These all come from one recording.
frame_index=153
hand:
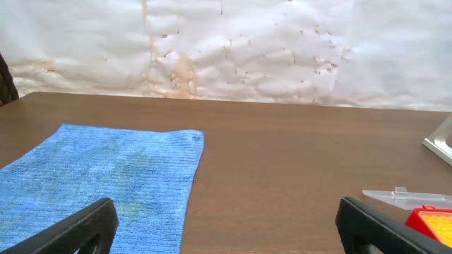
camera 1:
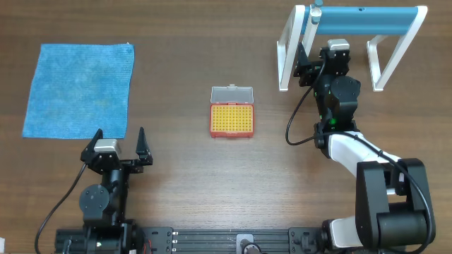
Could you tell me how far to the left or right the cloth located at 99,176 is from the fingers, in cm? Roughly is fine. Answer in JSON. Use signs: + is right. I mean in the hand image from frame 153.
{"right_cm": -20}
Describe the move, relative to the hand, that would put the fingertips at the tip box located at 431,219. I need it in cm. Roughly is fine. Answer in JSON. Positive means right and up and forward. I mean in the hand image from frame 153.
{"right_cm": 21, "up_cm": -12, "forward_cm": 11}
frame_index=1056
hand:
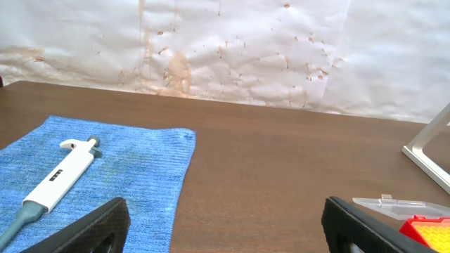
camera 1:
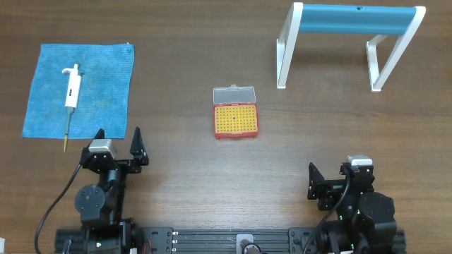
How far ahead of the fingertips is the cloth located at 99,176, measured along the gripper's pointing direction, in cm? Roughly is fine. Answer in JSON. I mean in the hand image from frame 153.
{"estimate_cm": 20}
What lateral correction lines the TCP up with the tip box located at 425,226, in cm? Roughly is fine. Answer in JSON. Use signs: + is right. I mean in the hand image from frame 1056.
{"right_cm": 22}
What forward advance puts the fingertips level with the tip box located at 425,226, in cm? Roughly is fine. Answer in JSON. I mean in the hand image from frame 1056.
{"estimate_cm": 12}
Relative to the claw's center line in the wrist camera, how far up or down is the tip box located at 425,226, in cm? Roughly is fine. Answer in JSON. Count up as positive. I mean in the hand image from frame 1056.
{"up_cm": -13}
